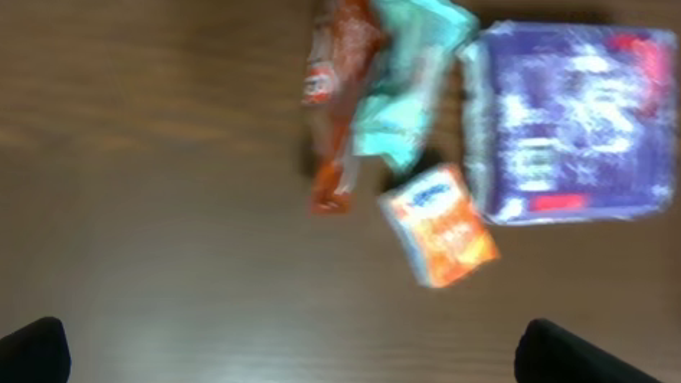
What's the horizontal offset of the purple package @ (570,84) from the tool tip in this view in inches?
right by 6.9 inches

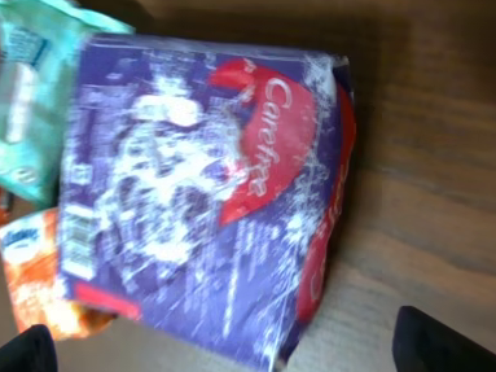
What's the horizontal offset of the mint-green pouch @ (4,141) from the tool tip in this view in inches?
left by 4.4 inches

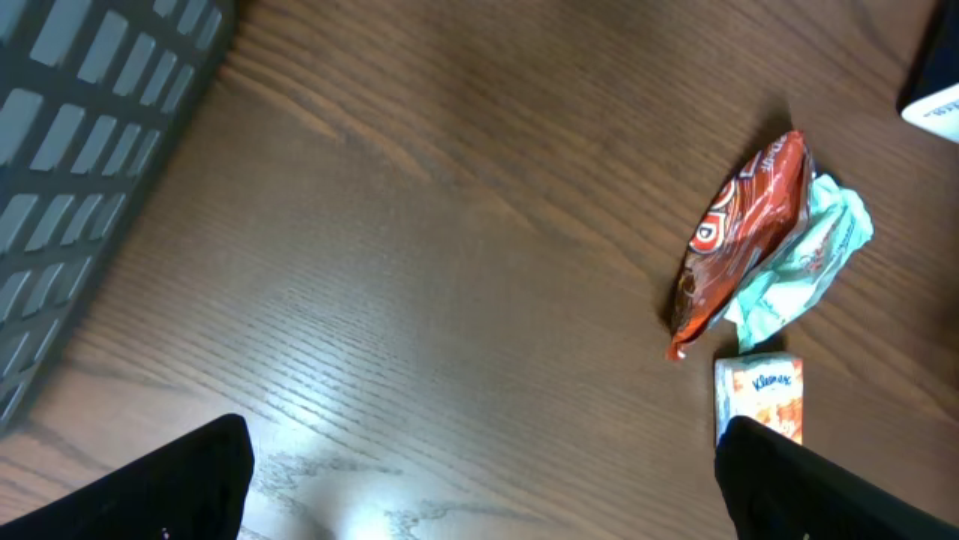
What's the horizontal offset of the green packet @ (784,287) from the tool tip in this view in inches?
right by 7.4 inches

